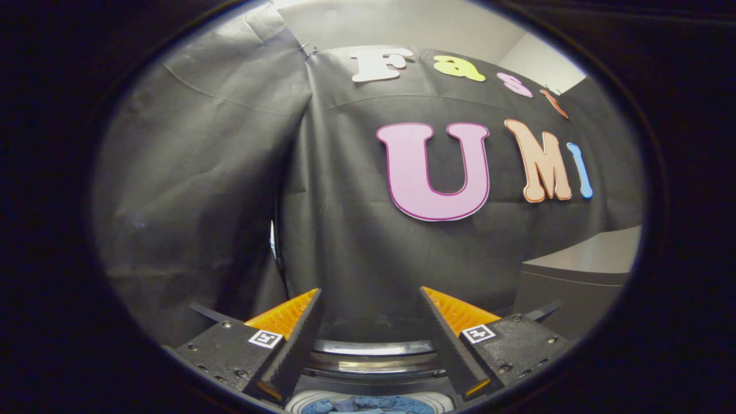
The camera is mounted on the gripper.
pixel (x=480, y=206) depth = 353 mm
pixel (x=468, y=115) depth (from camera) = 374 mm
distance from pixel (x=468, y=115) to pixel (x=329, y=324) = 669 mm
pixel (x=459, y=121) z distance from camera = 375 mm
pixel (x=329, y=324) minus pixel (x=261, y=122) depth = 48 mm
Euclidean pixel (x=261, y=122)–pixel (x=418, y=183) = 370 mm
